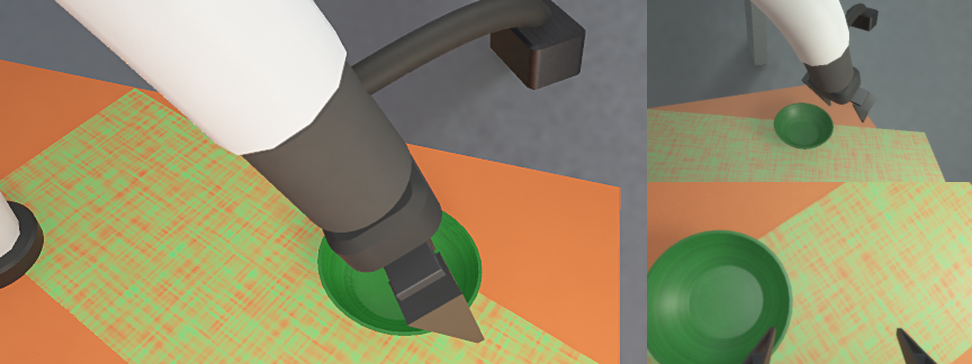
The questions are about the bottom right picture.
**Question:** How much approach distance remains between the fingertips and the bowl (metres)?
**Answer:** 0.116 meters.

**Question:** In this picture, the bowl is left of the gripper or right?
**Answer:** Left.

